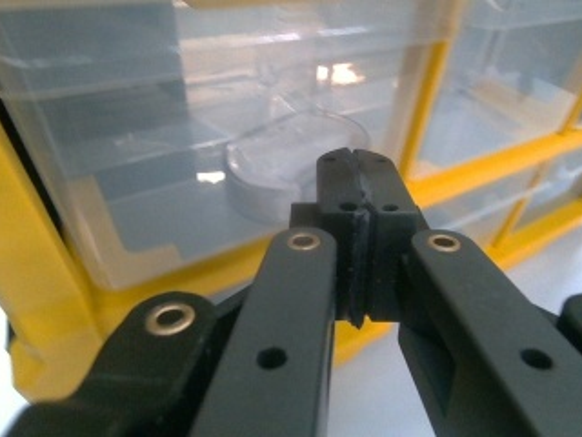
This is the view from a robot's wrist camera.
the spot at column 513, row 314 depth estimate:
0.061 metres
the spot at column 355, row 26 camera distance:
0.105 metres
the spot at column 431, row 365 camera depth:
0.075 metres
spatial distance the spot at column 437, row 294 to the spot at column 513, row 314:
0.013 metres
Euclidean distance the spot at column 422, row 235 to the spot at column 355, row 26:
0.061 metres
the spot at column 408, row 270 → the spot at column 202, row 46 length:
0.068 metres
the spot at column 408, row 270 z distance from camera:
0.083 metres
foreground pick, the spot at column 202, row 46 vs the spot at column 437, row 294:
the spot at column 437, row 294
